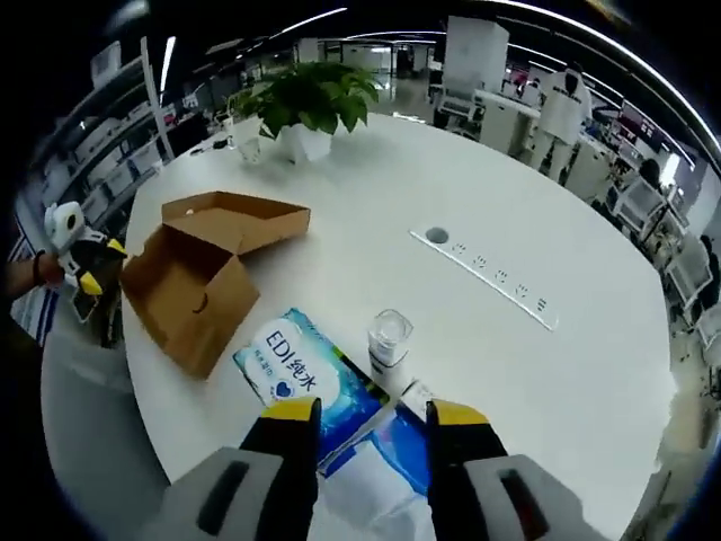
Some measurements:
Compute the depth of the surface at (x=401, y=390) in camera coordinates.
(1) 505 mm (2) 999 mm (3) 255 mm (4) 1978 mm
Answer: 3
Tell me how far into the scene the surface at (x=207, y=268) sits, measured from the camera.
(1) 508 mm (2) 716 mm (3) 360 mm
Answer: 3
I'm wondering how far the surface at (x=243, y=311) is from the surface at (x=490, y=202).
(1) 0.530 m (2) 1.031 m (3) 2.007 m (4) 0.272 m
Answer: 1
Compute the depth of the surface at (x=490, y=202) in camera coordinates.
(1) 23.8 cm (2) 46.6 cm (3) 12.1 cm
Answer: 2
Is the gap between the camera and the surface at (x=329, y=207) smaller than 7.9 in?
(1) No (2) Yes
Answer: 1
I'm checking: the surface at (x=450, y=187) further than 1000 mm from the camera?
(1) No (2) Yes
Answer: 1
